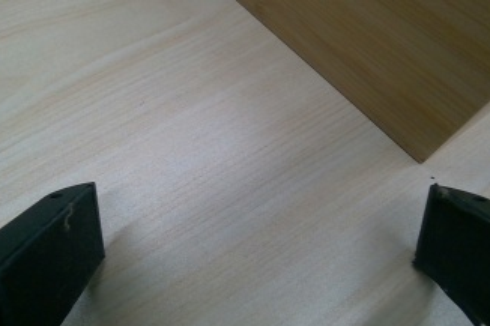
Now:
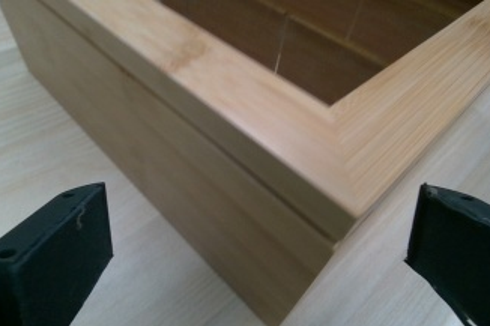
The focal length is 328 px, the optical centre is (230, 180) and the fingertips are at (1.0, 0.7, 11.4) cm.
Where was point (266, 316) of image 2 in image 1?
[414, 144]
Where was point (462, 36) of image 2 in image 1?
out of view
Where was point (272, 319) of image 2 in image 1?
[421, 147]
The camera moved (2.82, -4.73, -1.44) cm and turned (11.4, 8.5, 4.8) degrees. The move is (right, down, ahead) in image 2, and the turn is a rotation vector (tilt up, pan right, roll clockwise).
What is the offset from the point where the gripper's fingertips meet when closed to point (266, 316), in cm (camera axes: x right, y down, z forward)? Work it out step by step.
Same point in image 1: (414, 144)
Lens distortion: small
With the camera's turn undone = (414, 144) rotated by (-11.4, -8.5, -4.8) degrees = (353, 197)
Shift in y = 197 - 316 = -119 px
Pixels from centre = 197 - 180 = 17 px
Depth = (focal length * move down - pixels from centre * move ahead) / shift = (328 * (-4.73) - 17 * (-1.44)) / (-119) = (-1551.44 - (-24.48)) / (-119) = -1526.96 / (-119) = 12.8 cm
Right of the camera = (x - centre x) * depth / focal length = (266 - 230) * 12.8 / 328 = 1.4 cm
Down from the camera = (y - centre y) * depth / focal length = (316 - 180) * 12.8 / 328 = 5.3 cm
Offset = (right, down, depth) - fingertips = (1.4, 5.3, 12.8) - (1.0, 0.7, 11.4) = (0.4, 4.6, 1.4) cm
Between the fingers? no
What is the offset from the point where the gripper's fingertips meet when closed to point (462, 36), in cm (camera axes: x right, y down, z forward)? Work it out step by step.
Same point in image 1: out of view, so can't triangulate
Depth ≈ 11.6 cm
Right of the camera = (x - centre x) * depth / focal length = (462 - 230) * 11.6 / 328 = 8.2 cm
Down from the camera = (y - centre y) * depth / focal length = (36 - 180) * 11.6 / 328 = -5.1 cm
Offset = (right, down, depth) - fingertips = (8.2, -5.1, 11.6) - (1.0, 0.7, 11.4) = (7.2, -5.8, 0.2) cm
Between the fingers? no
